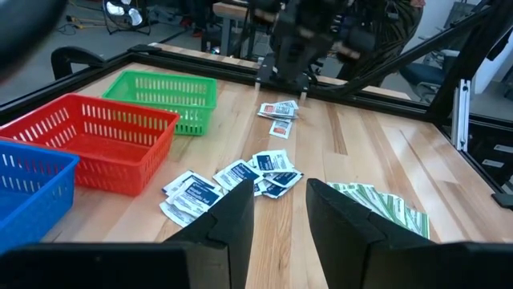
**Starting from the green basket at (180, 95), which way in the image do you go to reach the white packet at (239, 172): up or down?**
down

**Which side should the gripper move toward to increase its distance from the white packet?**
right

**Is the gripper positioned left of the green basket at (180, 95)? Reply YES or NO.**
NO.

